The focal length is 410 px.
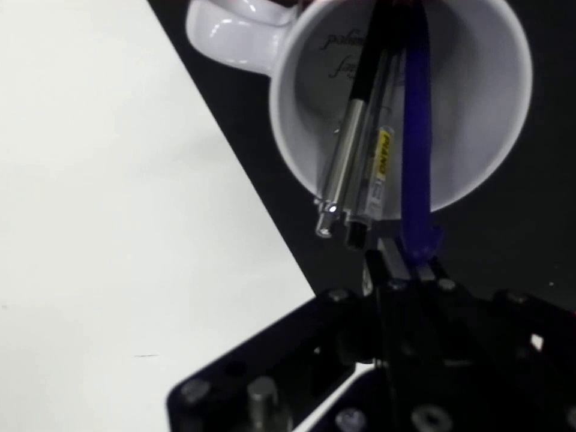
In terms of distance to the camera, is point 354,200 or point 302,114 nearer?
point 354,200

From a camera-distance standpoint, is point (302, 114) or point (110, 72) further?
point (110, 72)

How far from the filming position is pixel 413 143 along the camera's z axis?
0.150 meters

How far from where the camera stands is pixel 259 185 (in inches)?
10.63

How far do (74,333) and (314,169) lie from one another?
0.290 meters

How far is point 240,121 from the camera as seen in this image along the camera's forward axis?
247 mm

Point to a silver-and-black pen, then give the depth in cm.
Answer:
(342, 166), 15.4 cm

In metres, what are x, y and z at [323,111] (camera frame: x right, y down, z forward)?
(0.021, -0.060, 0.234)

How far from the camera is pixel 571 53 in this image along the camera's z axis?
216mm

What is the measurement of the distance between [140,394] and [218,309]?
0.457 ft

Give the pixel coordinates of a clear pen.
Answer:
(381, 162)

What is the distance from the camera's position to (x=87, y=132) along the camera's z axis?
0.256 meters

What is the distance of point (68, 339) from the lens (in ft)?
1.174

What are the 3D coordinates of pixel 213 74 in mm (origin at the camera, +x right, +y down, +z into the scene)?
(-41, -79, 233)

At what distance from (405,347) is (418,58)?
0.407 ft

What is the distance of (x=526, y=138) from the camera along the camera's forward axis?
24.3cm

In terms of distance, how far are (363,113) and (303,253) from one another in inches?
6.01

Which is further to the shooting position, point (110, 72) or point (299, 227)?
point (299, 227)

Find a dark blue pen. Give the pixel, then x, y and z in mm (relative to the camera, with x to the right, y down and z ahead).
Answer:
(417, 150), at (48, -24, 148)

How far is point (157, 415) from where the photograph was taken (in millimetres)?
416
